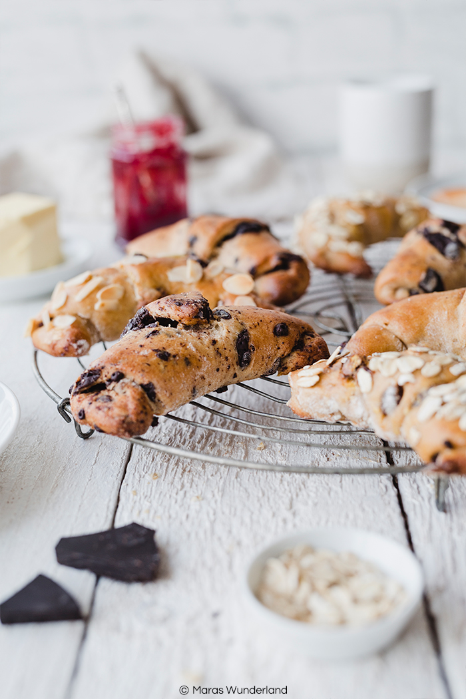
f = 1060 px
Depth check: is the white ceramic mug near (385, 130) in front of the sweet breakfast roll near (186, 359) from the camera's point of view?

No.

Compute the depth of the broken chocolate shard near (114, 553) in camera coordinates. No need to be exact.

40 cm.

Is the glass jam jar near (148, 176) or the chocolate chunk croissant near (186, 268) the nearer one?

The chocolate chunk croissant.

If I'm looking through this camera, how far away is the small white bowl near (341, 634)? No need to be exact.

36 cm.

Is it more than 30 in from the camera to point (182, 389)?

No.

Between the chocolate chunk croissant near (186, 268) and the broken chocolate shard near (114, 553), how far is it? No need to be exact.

20 cm.

